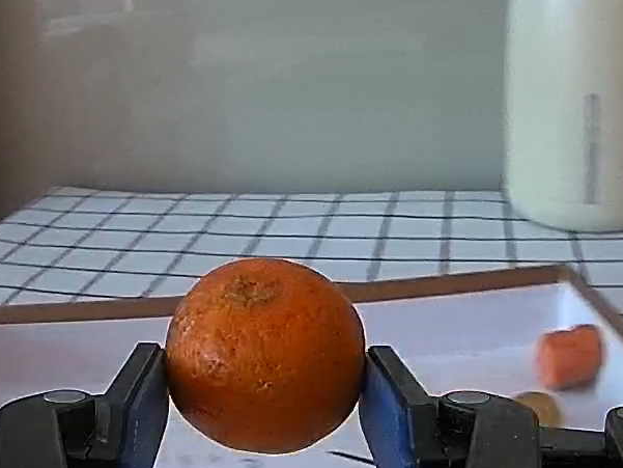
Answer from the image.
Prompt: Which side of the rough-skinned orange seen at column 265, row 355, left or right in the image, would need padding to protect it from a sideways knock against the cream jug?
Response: right

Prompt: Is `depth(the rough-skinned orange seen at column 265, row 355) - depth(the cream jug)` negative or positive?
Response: negative

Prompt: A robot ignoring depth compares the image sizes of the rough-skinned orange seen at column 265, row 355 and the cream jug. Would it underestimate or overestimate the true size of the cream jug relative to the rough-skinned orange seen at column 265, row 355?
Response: underestimate

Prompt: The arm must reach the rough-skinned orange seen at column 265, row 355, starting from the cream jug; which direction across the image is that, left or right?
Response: left

